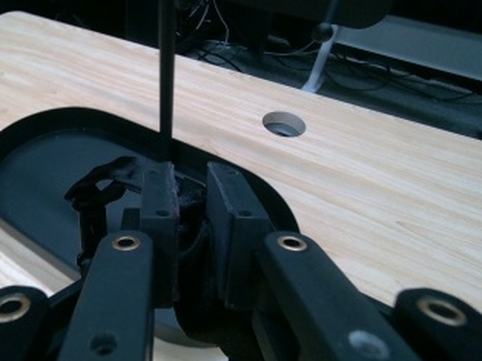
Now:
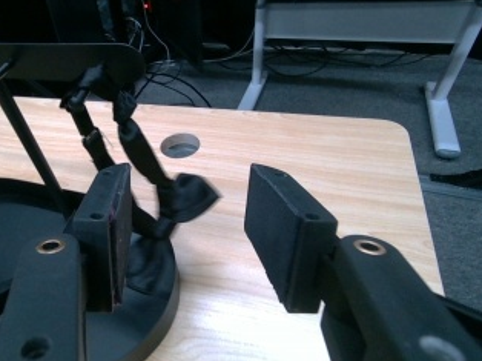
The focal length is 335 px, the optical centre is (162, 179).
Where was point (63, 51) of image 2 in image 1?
out of view
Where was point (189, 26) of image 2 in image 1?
[260, 11]
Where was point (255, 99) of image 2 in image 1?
hidden
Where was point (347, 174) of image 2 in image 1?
[473, 196]
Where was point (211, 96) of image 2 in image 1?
hidden
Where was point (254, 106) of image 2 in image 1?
hidden
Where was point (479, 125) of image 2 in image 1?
out of view
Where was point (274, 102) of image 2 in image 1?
hidden
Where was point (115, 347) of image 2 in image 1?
hidden
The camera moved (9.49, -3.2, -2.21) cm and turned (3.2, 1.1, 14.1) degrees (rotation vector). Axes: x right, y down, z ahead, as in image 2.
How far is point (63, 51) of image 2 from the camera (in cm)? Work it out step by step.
Match in image 1: out of view, so can't triangulate
Estimated depth ≈ 19.7 cm
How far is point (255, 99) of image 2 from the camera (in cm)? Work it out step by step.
Match in image 1: hidden, so can't triangulate
Estimated depth ≈ 155.1 cm
